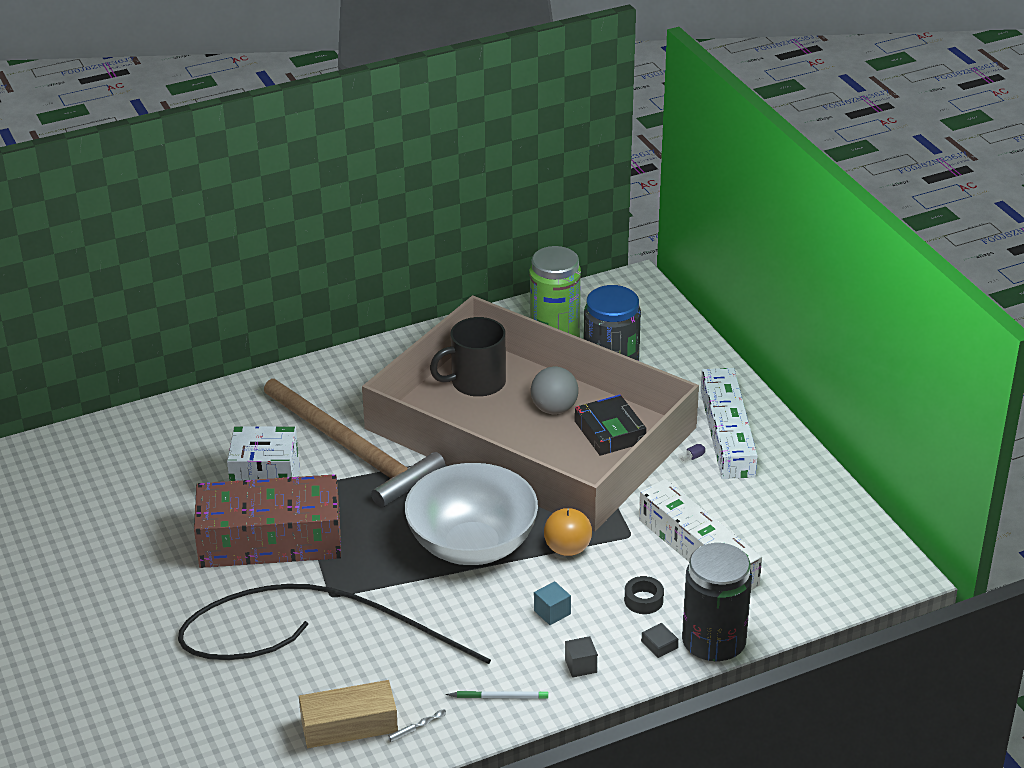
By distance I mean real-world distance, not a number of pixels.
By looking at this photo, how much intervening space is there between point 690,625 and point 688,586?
0.187ft

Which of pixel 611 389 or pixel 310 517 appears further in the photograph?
pixel 611 389

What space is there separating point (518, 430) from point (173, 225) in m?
0.564

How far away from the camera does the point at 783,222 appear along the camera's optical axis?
2.710 meters

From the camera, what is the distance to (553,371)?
275.5 cm

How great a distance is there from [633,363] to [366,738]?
0.712 m

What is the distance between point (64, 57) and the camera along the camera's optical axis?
16.227 ft

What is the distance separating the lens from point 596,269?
125.43 inches

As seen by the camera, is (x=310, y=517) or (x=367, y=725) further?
(x=310, y=517)

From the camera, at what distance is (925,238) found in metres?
4.279

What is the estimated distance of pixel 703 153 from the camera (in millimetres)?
2875

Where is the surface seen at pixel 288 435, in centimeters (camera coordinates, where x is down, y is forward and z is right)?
(6.8, 264.2, -29.6)

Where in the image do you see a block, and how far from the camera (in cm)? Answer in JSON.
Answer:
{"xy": [659, 640], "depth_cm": 241.5}

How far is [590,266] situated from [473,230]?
0.238m

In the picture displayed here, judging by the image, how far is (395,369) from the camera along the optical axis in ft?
9.098

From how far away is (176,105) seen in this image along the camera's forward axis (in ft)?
15.612

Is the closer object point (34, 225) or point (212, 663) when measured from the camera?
point (212, 663)

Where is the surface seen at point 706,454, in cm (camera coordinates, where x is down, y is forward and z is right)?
(9.6, 272.1, 26.6)
